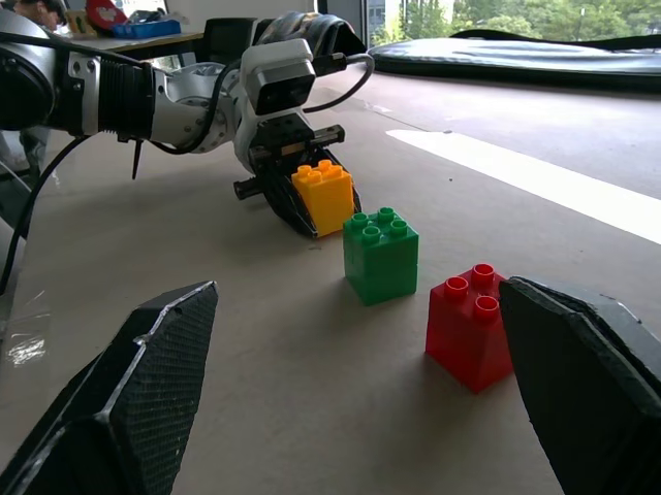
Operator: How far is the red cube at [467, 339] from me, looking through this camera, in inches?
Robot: roughly 6.3 inches
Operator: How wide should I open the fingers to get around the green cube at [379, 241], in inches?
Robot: roughly 1.6 inches
